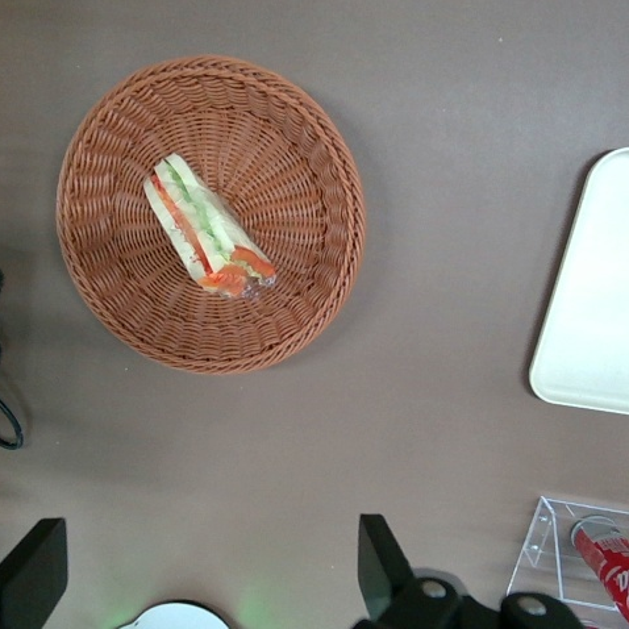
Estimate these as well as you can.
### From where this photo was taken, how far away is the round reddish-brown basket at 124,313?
0.524 metres.

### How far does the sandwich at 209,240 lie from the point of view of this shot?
0.422 metres.

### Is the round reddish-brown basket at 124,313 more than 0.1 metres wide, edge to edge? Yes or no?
Yes.

